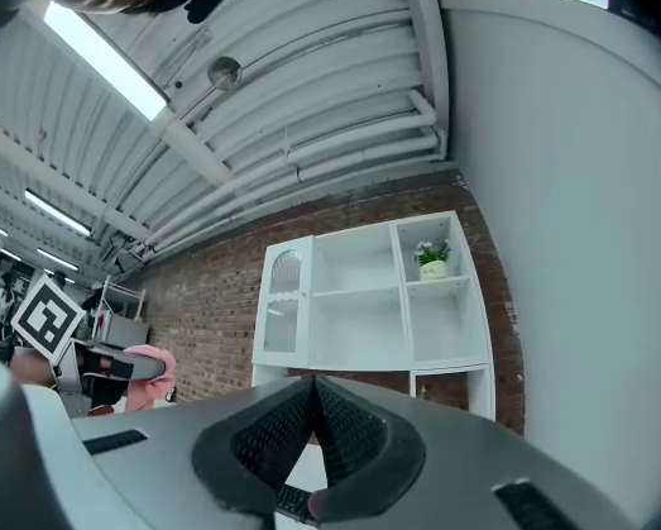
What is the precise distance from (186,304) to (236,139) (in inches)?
66.53

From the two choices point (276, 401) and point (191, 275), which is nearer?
point (276, 401)

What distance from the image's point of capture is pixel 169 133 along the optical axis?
3.589 ft

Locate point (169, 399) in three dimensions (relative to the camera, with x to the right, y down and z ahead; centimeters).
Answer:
(-150.2, 123.3, 118.7)

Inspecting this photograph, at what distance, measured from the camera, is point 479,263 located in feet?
3.176

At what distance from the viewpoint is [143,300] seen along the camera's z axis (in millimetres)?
2094

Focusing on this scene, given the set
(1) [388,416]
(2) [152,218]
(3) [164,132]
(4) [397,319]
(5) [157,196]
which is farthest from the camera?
(2) [152,218]

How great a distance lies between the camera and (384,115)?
123.5 centimetres

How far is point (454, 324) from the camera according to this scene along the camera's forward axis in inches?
33.44

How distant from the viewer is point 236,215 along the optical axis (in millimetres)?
1766

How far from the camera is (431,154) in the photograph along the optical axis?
1227 mm

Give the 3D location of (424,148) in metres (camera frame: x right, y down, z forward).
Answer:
(0.633, -0.791, 1.148)

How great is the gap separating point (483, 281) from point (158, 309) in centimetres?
321.0

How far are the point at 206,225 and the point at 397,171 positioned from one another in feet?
6.534

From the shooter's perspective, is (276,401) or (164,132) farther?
(164,132)

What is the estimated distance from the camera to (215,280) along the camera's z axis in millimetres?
1662

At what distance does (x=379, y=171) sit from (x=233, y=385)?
1.960 m
